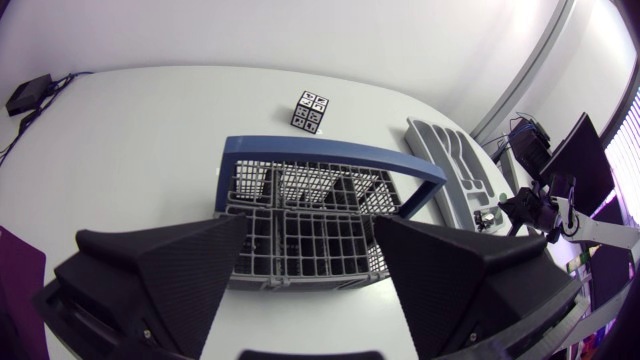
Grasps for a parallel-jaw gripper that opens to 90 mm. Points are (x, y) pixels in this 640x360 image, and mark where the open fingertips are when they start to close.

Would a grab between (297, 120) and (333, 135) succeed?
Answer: No

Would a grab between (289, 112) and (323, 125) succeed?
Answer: Yes

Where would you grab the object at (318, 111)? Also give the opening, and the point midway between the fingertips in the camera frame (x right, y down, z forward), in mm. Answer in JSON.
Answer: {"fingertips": [[293, 105], [326, 119]], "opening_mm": 80, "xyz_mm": [-2, -112, 493]}

